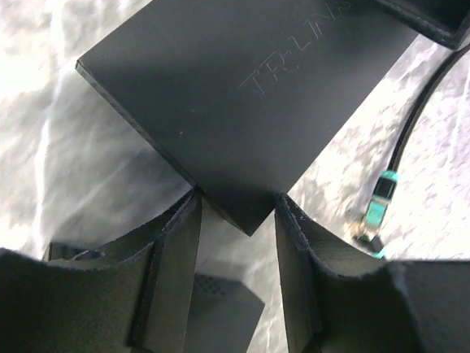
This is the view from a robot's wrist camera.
lateral move to align with the teal plug at x=382, y=202 ... 89 millimeters to the right
depth of the teal plug at x=382, y=202 ... 202 millimeters
